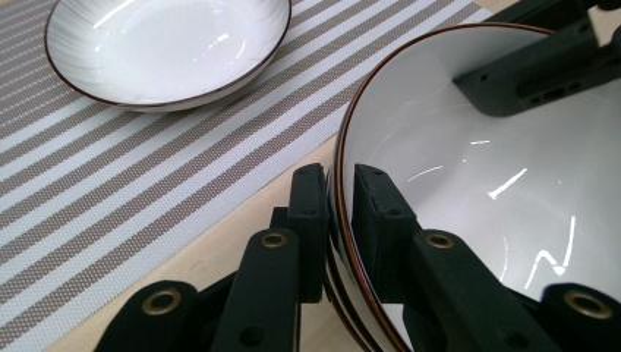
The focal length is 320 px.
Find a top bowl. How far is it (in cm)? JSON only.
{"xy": [469, 160], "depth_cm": 13.9}
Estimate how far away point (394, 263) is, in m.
0.074
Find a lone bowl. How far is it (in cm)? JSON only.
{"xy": [167, 50], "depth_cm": 25.7}
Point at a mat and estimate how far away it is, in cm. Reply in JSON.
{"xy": [147, 167], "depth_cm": 21.7}
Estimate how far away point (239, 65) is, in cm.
24.9
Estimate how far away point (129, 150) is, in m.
0.223
